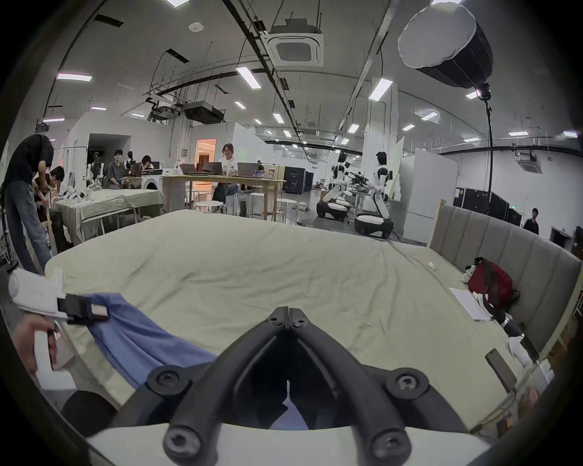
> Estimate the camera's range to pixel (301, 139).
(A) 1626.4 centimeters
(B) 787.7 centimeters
(B)
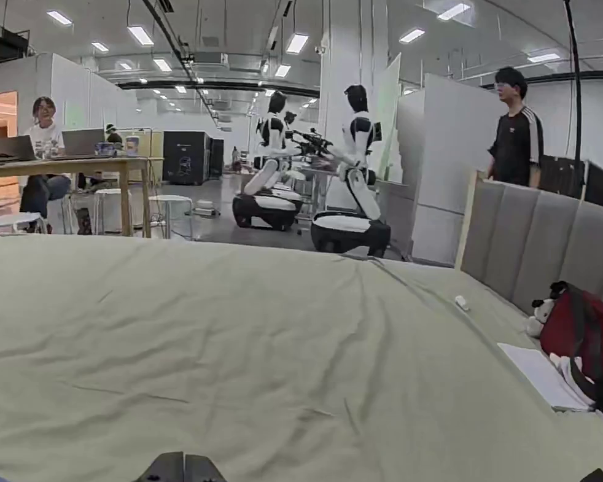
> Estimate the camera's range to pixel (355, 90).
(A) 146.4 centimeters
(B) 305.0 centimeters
(B)
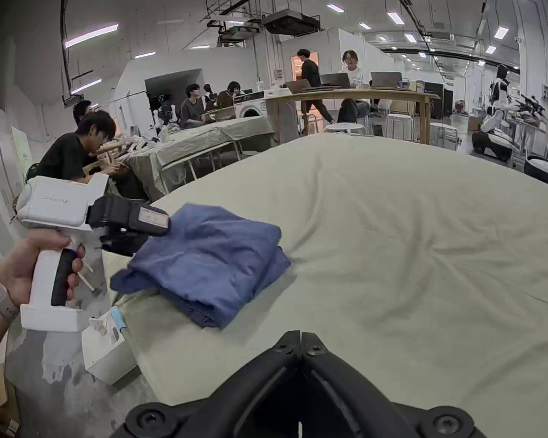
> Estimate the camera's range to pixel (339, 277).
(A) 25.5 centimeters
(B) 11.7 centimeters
(A)
